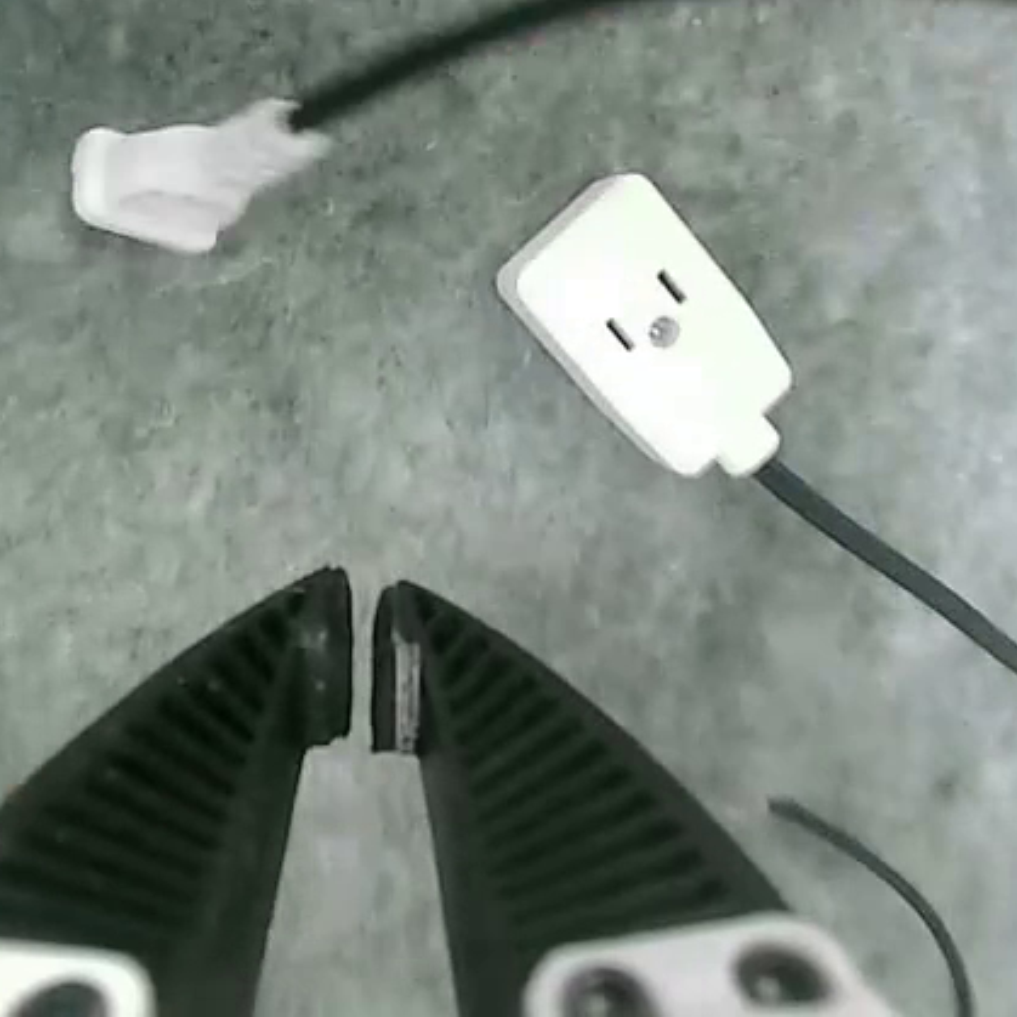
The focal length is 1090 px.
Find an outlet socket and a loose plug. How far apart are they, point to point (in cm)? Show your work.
Outlet socket: at (649, 326), depth ≈ 19.1 cm
Loose plug: at (161, 190), depth ≈ 18.3 cm
Offset in the image plane ≈ 8.6 cm
Depth offset = 19.1 - 18.3 = 0.8 cm
Total distance = √(offset in the image plane² + depth offset²) = √(8.6² + 0.8²) = 8.6 cm
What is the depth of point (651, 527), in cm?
21.8
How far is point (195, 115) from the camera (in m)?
0.186
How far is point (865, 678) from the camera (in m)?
0.235
